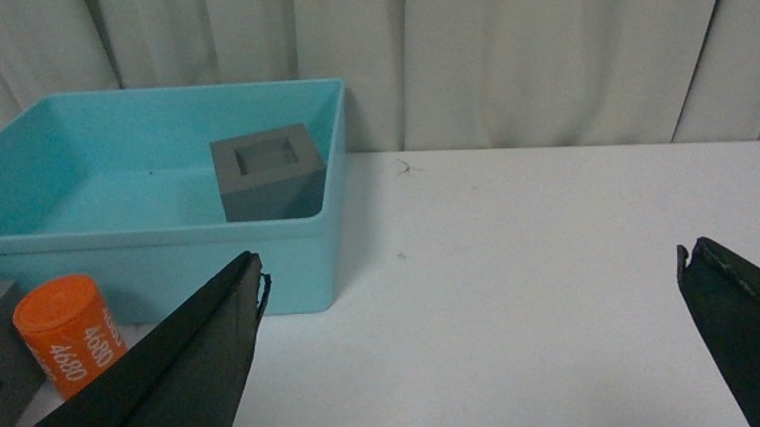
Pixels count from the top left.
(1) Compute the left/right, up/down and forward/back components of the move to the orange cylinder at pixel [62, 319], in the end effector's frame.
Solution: left by 8.7 inches / down by 7.3 inches / forward by 5.6 inches
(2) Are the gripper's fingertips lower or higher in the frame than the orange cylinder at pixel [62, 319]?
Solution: higher
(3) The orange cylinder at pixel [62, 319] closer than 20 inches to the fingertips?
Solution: yes
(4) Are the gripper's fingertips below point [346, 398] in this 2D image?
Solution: no
